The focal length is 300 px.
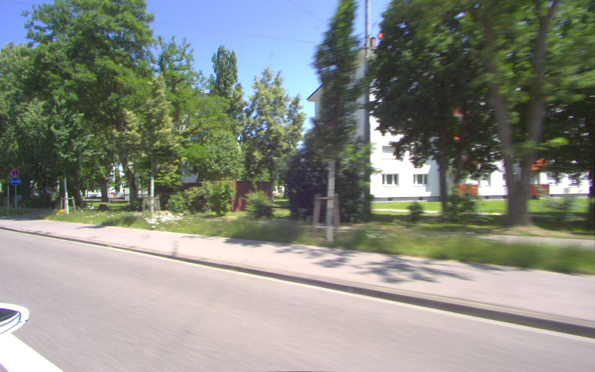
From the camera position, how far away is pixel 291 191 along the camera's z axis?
13.8 meters

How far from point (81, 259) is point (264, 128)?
1921cm

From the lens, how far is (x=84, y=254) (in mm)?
7880

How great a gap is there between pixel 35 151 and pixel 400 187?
33656 millimetres

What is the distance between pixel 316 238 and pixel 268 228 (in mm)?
1716

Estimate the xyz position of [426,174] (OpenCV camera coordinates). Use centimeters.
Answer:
(1335, -170, 3158)

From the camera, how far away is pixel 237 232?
1000 centimetres

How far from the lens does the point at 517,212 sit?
963cm

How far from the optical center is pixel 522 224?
9.58 metres

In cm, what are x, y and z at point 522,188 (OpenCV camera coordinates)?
(711, -9, 962)

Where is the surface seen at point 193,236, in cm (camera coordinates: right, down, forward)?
(-347, 144, 1008)

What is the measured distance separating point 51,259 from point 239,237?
15.2 feet

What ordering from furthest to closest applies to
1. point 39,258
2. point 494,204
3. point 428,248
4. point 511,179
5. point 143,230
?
point 494,204
point 143,230
point 511,179
point 39,258
point 428,248

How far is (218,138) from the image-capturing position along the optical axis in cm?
3695

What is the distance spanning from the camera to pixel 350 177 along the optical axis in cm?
1273

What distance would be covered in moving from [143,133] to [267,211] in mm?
6539

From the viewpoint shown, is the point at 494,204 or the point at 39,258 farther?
the point at 494,204

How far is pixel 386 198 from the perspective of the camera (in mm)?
30163

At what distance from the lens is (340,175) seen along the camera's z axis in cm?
1242

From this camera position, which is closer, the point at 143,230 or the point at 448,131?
the point at 143,230

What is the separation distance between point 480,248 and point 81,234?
12834 mm

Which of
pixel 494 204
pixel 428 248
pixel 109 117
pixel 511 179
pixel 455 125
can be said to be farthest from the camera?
pixel 494 204

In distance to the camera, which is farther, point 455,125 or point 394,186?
point 394,186
